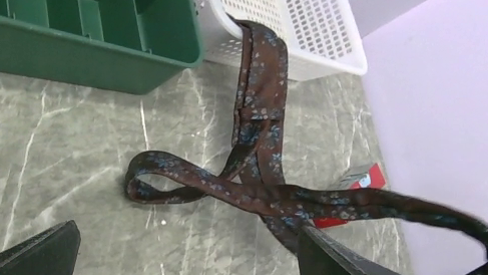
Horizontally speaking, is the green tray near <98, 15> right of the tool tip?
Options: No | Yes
No
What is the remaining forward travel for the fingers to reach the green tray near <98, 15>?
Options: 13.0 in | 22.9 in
13.0 in
